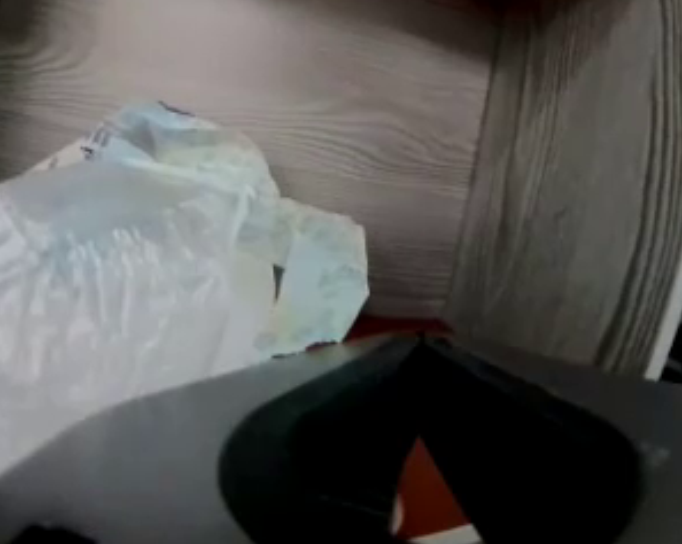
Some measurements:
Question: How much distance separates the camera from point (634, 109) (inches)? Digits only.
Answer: 3.2

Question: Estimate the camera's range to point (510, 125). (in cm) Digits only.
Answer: 15.3

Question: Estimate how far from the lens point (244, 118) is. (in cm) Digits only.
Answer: 16.3

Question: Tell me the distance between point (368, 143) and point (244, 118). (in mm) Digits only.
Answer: 66

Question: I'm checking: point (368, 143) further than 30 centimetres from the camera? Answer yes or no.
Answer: No.

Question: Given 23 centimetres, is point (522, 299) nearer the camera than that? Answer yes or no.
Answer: Yes.

